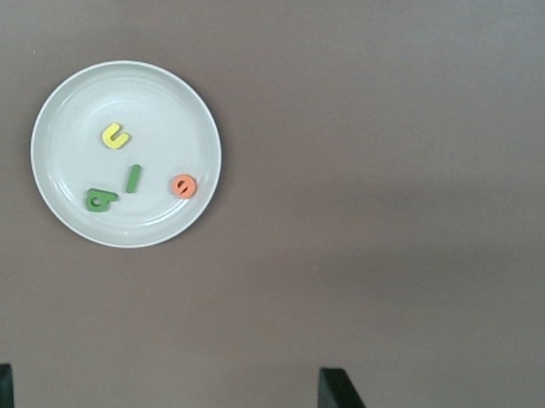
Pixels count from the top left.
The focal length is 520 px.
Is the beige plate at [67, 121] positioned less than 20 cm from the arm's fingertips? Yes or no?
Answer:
No.
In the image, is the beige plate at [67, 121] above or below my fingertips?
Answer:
Above.
